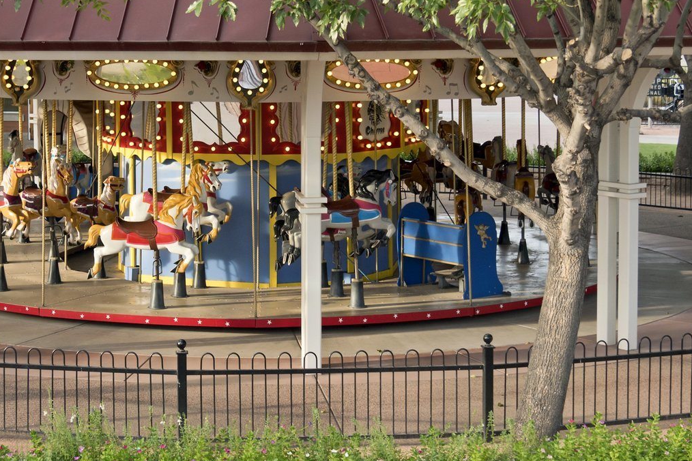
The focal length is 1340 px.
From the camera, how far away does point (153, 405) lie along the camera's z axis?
12.9 metres

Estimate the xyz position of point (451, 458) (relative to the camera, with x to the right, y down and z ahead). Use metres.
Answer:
(0.74, 1.62, 9.77)

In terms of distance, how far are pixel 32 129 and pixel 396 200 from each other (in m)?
15.3

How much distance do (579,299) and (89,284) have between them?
903 centimetres

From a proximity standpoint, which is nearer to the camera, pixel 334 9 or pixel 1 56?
pixel 334 9

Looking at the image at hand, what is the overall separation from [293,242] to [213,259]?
5.56 feet

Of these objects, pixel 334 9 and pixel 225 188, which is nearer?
pixel 334 9

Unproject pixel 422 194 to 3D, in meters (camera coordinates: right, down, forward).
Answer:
(1.15, -0.55, 20.49)

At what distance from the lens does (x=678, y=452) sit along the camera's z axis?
9973mm

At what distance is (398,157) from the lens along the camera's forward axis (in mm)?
19155

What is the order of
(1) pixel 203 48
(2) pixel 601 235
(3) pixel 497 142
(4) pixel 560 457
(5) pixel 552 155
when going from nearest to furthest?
(4) pixel 560 457, (1) pixel 203 48, (2) pixel 601 235, (3) pixel 497 142, (5) pixel 552 155

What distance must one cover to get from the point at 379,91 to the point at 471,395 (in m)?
4.01

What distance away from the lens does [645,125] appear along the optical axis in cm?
5425

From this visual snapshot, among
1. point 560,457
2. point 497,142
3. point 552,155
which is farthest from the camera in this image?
point 552,155

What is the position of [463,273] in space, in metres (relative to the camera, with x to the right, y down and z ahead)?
(1.53, 0.56, 17.72)

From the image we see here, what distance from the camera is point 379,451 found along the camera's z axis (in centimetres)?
975

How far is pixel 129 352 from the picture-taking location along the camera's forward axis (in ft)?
49.1

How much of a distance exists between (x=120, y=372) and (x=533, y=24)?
573 cm

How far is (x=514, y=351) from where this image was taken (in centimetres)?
1504

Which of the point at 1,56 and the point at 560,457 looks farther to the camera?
the point at 1,56

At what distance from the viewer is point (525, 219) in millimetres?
23850

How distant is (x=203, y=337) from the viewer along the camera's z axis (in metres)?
15.9

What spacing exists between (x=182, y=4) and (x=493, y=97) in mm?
5137
